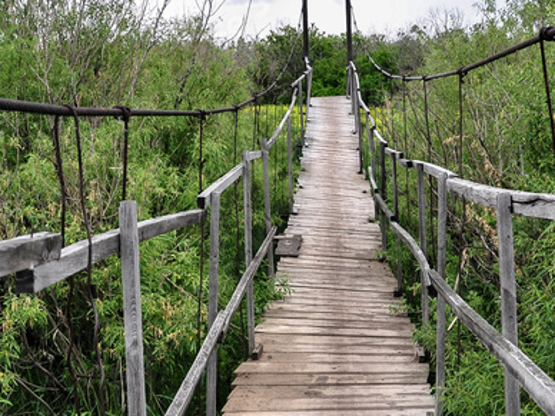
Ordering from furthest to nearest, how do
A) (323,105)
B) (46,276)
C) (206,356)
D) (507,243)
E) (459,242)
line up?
(323,105) → (459,242) → (206,356) → (507,243) → (46,276)

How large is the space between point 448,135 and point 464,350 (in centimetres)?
305

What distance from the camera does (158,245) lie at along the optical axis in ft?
16.1

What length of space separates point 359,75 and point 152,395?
1923cm

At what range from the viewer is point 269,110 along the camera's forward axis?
15.4 metres

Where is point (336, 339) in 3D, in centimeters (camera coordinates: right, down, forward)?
(37, 82, 543)

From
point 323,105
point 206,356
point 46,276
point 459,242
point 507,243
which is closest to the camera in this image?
point 46,276

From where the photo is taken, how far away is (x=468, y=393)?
3.81 metres

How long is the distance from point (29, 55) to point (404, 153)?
401 cm

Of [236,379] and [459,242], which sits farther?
[459,242]

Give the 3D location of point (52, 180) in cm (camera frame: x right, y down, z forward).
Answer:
(-116, -13, 468)

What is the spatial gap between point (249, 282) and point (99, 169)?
1.20 meters

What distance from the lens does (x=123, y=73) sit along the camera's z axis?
252 inches

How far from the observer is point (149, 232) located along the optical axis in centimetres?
250

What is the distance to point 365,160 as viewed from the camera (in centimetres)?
1302

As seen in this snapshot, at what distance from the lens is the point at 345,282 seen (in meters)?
6.95

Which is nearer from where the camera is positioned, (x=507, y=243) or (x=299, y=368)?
(x=507, y=243)

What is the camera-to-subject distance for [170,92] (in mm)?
7188

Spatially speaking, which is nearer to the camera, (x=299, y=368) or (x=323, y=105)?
(x=299, y=368)

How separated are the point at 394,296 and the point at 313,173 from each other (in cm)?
598

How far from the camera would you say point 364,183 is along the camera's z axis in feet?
38.6

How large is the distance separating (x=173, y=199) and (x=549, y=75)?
2944mm

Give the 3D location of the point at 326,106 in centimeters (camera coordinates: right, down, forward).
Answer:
(115, -229, 2059)
